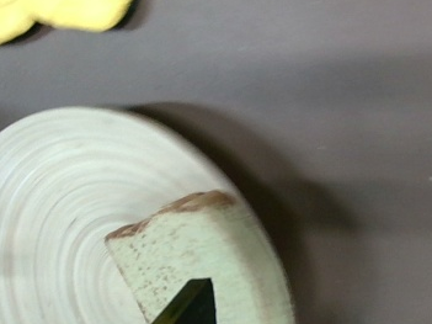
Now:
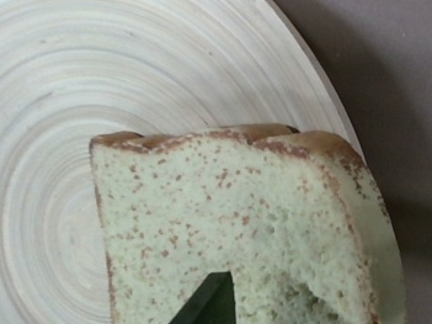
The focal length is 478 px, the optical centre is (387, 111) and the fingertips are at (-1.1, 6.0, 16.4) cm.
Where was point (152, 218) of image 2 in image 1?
[151, 270]
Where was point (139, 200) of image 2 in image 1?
[141, 262]
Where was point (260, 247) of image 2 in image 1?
[200, 265]
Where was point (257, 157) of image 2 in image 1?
[182, 217]
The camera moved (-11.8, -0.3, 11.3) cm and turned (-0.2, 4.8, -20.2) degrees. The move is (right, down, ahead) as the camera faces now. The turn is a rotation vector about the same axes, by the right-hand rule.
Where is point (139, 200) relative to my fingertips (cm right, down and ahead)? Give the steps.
In image 1: (141, 262)
Lens distortion: small
Corrected for the turn = (141, 262) rotated by (0.2, -4.8, 20.2) degrees = (49, 162)
Shift in x = 49 - 139 = -90 px
Pixels from centre = 49 - 387 = -338 px
Depth = (focal length * move right - pixels from centre * move ahead) / shift = (478 * (-11.8) - (-338) * 11.3) / (-90) = (-5640.4 - (-3819.4)) / (-90) = -1821 / (-90) = 20.2 cm
Right of the camera = (x - centre x) * depth / focal length = (139 - 387) * 20.2 / 478 = -10.5 cm
Down from the camera = (y - centre y) * depth / focal length = (200 - 111) * 20.2 / 478 = 3.8 cm
From the fingertips = (right, down, depth) - fingertips = (-10.5, 3.8, 20.2) - (-1.1, 6.0, 16.4) = (-9.4, -2.2, 3.8) cm
If I closed now, would that point be between the fingertips? no
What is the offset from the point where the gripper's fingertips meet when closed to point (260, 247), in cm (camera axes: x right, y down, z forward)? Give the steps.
In image 1: (200, 265)
Lens distortion: small
Corrected for the turn = (200, 265) rotated by (0.2, -4.8, 20.2) degrees = (109, 185)
Shift in x = 109 - 260 = -151 px
Pixels from centre = 109 - 387 = -278 px
Depth = (focal length * move right - pixels from centre * move ahead) / shift = (478 * (-11.8) - (-278) * 11.3) / (-151) = (-5640.4 - (-3141.4)) / (-151) = -2499 / (-151) = 16.5 cm
Right of the camera = (x - centre x) * depth / focal length = (260 - 387) * 16.5 / 478 = -4.4 cm
Down from the camera = (y - centre y) * depth / focal length = (247 - 111) * 16.5 / 478 = 4.7 cm
From the fingertips = (right, down, depth) - fingertips = (-4.4, 4.7, 16.5) - (-1.1, 6.0, 16.4) = (-3.3, -1.3, 0.1) cm
If I closed now, would that point be between the fingertips? maybe
